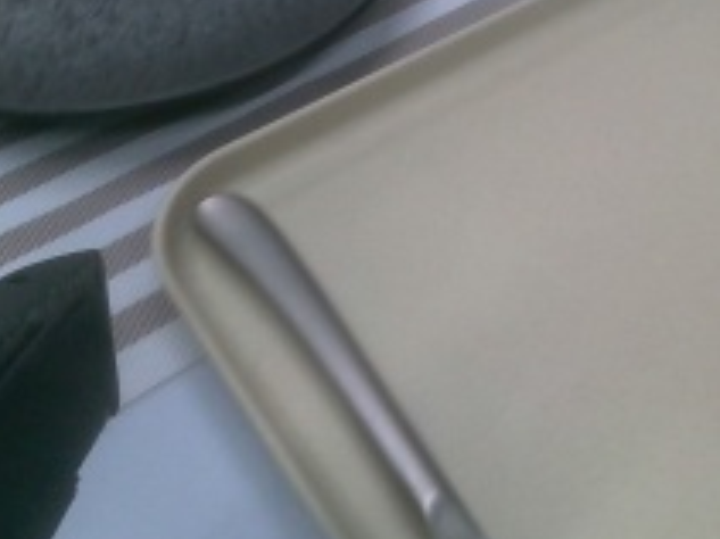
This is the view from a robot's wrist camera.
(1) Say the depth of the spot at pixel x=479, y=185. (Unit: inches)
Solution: 8.7 in
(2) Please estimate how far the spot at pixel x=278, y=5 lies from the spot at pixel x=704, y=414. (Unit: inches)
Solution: 7.3 in
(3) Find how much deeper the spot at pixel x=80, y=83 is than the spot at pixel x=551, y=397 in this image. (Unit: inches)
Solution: 1.9 in
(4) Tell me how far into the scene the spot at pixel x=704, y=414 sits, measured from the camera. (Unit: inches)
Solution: 7.1 in
